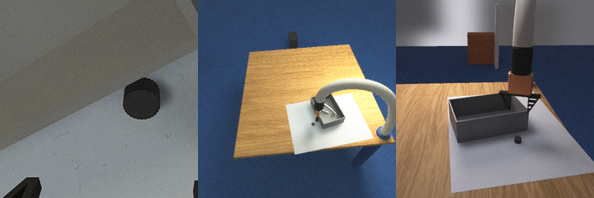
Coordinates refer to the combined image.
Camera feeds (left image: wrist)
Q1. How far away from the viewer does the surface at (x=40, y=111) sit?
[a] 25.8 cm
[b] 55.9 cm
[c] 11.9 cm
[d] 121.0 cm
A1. [c]

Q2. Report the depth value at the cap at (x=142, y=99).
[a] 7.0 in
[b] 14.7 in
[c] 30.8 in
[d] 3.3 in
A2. [a]

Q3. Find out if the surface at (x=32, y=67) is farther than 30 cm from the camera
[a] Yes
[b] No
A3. [b]

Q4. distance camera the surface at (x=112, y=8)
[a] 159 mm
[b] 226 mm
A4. [a]

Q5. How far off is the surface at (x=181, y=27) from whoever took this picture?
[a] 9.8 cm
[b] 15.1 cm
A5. [a]

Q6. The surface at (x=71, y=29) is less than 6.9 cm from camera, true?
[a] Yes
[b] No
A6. [b]

